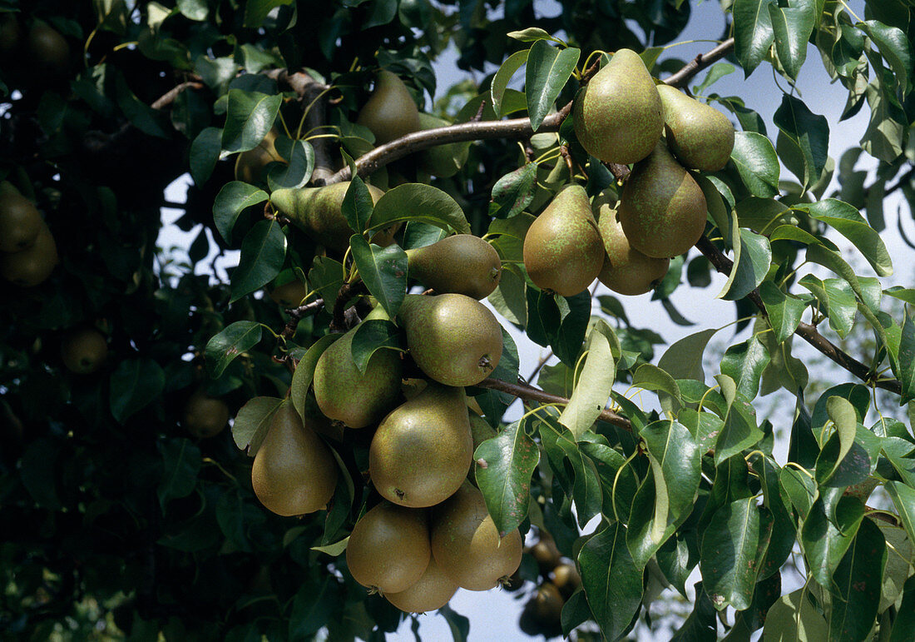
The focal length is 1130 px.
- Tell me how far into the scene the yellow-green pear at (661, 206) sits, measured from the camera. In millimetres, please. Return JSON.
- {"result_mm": 820}
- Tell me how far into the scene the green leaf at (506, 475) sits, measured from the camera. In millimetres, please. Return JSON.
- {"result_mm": 761}
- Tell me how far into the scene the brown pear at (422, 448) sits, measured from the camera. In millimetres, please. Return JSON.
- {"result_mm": 750}
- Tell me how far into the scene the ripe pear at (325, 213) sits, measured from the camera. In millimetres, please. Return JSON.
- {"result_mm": 953}
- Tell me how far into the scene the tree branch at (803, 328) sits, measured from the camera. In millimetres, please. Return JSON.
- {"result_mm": 902}
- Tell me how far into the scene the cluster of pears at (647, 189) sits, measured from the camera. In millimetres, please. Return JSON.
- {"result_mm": 828}
